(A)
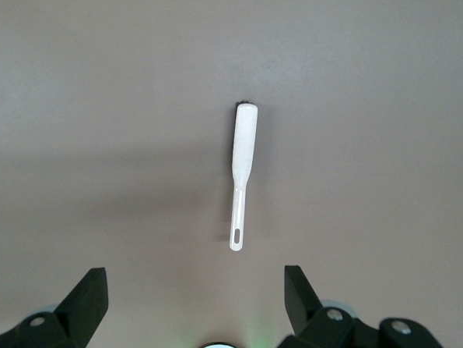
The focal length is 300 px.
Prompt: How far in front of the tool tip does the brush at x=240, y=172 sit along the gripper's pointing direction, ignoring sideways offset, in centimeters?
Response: Around 41.9 cm forward.

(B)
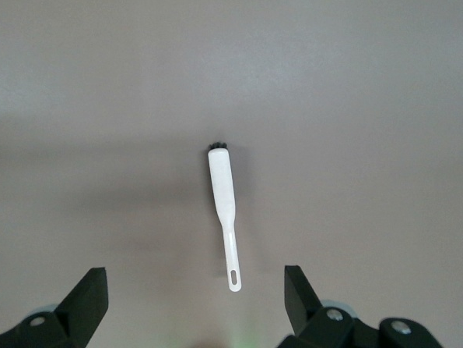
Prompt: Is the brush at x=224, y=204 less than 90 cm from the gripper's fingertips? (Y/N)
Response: Y

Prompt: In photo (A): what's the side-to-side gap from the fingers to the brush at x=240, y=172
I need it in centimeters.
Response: Best guess: 6.3 cm right.

